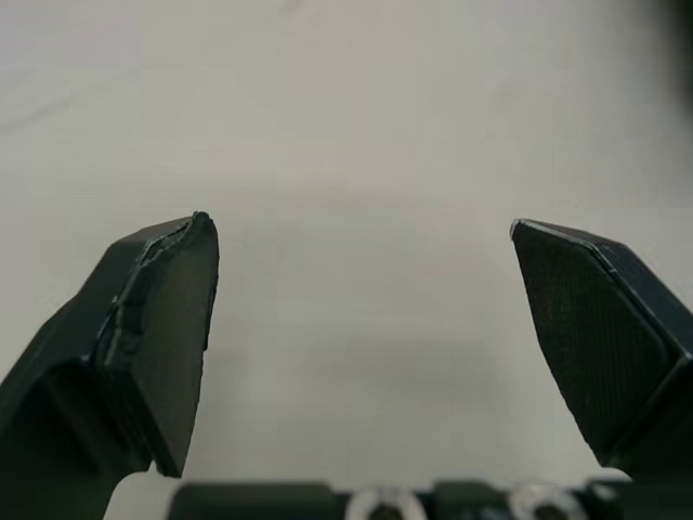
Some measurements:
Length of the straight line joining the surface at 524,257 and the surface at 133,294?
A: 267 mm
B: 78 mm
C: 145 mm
B
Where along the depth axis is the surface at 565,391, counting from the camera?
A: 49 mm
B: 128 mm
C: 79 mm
C
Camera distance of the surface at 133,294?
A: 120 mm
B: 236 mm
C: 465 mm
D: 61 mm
D
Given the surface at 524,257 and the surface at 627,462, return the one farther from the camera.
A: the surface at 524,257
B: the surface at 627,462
A
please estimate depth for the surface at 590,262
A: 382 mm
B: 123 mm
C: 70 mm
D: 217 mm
C
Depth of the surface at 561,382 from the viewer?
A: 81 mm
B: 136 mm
A
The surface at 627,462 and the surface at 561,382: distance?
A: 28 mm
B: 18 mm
B
